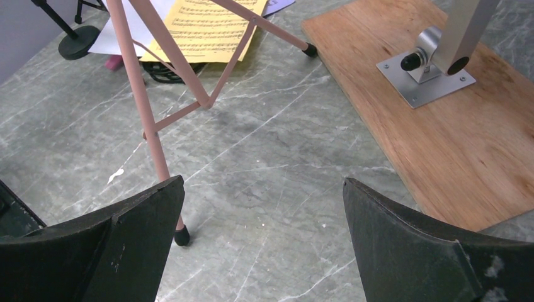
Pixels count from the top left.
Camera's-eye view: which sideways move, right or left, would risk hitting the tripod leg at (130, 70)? left
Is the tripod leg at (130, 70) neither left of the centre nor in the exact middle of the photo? no
